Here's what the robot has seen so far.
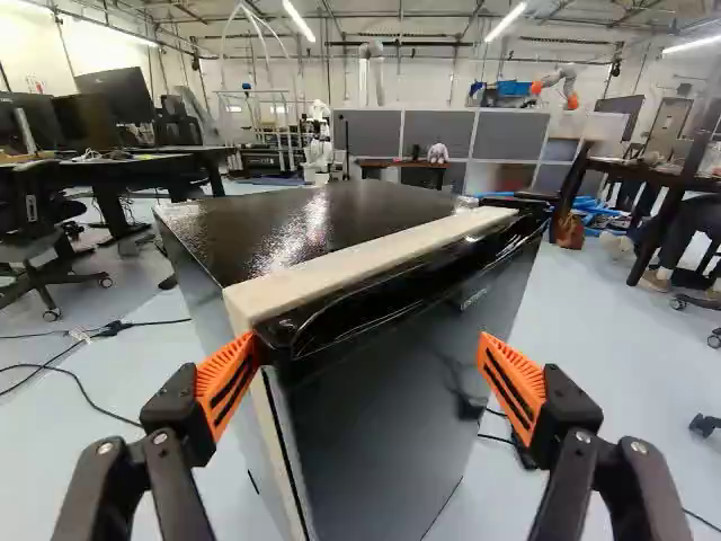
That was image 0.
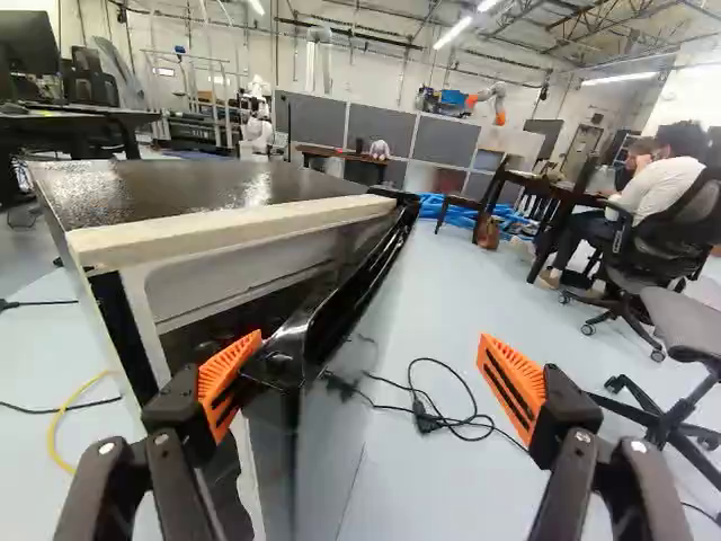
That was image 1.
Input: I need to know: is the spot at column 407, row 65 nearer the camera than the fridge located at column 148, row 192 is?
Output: No
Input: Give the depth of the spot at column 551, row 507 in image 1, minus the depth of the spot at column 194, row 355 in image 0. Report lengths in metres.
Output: -1.148 meters
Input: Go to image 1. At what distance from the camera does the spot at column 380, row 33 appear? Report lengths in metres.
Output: About 5.963 meters
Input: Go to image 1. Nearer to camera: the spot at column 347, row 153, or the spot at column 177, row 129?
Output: The spot at column 347, row 153
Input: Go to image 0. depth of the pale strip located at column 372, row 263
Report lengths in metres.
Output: About 0.236 meters
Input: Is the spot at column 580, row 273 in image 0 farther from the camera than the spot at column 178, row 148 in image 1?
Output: No
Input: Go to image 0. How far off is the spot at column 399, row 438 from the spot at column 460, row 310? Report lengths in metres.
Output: About 0.168 meters
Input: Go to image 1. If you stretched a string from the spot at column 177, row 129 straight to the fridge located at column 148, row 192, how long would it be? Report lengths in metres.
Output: About 5.812 meters
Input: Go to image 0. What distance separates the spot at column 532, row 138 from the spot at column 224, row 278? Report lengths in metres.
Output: About 4.055 meters
